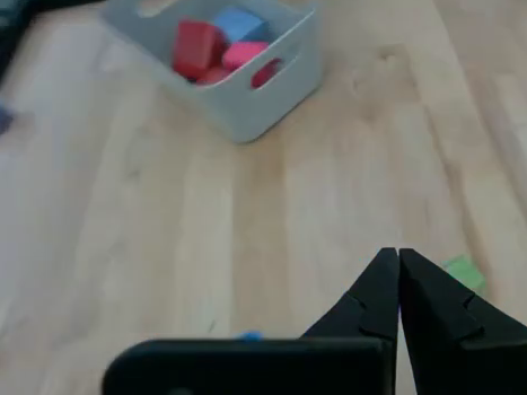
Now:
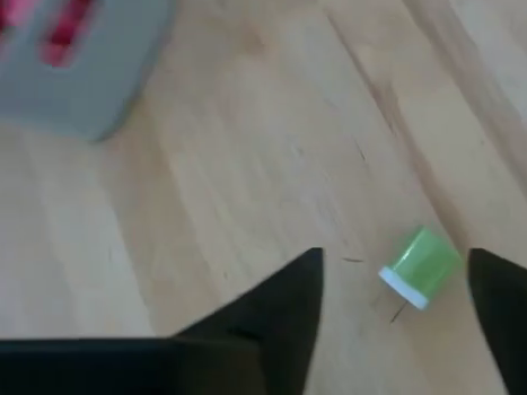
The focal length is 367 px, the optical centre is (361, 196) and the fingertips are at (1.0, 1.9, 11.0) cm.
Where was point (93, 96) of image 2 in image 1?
[255, 115]
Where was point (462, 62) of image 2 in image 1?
[514, 167]
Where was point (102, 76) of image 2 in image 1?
[267, 105]
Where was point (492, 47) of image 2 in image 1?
out of view
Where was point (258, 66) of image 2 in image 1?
[369, 130]
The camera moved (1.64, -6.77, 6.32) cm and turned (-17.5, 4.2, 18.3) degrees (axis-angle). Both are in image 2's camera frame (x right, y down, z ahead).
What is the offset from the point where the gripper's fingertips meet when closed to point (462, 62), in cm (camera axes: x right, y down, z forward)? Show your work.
Same point in image 1: (514, 167)
Lens distortion: small
With the camera's turn undone = (514, 167) rotated by (17.5, -4.2, -18.3) degrees = (460, 5)
Shift in y = 5 - 62 = -57 px
Pixels from centre = 5 - 196 = -191 px
Depth = (focal length * move down - pixels from centre * move ahead) / shift = (367 * (-6.77) - (-191) * 6.32) / (-57) = (-2484.59 - (-1207.12)) / (-57) = -1277.47 / (-57) = 22.4 cm
Right of the camera = (x - centre x) * depth / focal length = (462 - 361) * 22.4 / 367 = 6.2 cm
Down from the camera = (y - centre y) * depth / focal length = (62 - 196) * 22.4 / 367 = -8.2 cm
From the fingertips = (right, down, depth) - fingertips = (6.2, -8.2, 22.4) - (1.0, 1.9, 11.0) = (5.2, -10.1, 11.4) cm
Would the fingertips close on that exact spot? no
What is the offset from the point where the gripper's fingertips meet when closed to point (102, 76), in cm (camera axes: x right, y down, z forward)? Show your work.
Same point in image 1: (267, 105)
Lens distortion: small
With the camera's turn undone = (267, 105) rotated by (17.5, -4.2, -18.3) degrees = (177, 16)
Shift in x = 177 - 102 = 75 px
Pixels from centre = 177 - 361 = -184 px
Depth = (focal length * move right - pixels from centre * move ahead) / shift = (367 * 1.64 - (-184) * 6.32) / 75 = (601.88 - (-1162.88)) / 75 = 1764.76 / 75 = 23.5 cm
Right of the camera ~ -16.9 cm
Down from the camera ~ -7.8 cm
From the fingertips = (right, down, depth) - fingertips = (-16.9, -7.8, 23.5) - (1.0, 1.9, 11.0) = (-17.9, -9.7, 12.5) cm
Would the fingertips close on that exact spot? no
